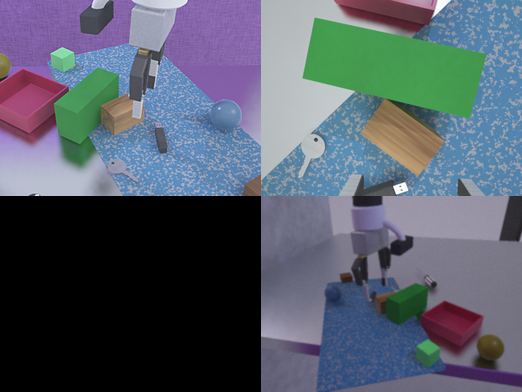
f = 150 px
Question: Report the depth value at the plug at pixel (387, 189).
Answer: 0.137 meters

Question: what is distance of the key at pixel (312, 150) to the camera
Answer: 0.148 meters

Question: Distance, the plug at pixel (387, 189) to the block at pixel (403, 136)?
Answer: 0.060 meters

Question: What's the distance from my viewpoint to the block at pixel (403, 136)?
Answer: 0.112 meters

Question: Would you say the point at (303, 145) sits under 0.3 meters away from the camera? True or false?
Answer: true

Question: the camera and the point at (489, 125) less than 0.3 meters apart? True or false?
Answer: true

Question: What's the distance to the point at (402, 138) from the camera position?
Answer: 0.112 meters

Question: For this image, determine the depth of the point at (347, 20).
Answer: 0.145 meters

